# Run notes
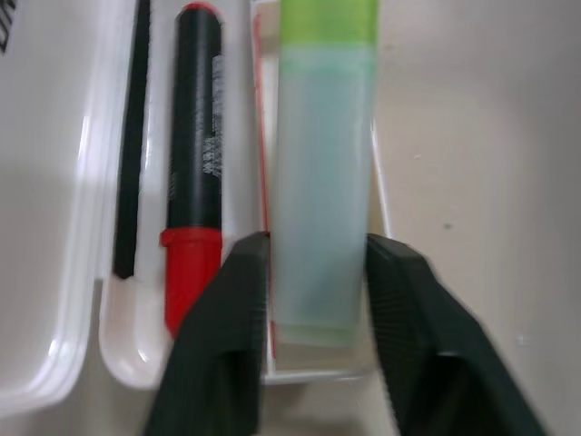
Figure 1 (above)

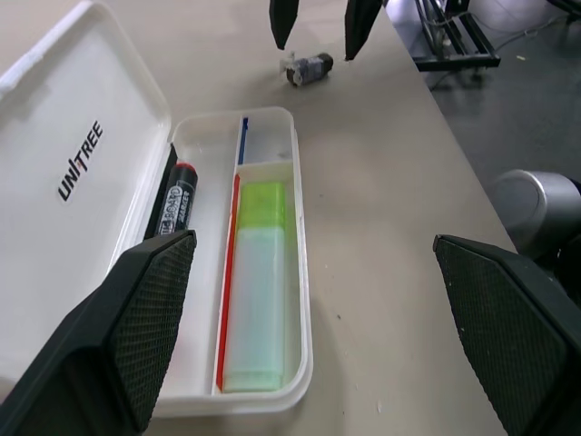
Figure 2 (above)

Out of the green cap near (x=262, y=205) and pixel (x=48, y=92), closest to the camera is pixel (x=48, y=92).
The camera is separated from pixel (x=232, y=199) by 0.205m.
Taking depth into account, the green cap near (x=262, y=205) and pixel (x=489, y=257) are 0.136m apart.
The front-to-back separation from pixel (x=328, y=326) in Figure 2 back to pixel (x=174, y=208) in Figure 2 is 0.033m.
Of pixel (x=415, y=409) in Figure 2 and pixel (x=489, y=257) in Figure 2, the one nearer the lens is pixel (x=489, y=257) in Figure 2.
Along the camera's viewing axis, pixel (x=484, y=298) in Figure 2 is 0.078m out.
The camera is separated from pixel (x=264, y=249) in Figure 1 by 0.092m.
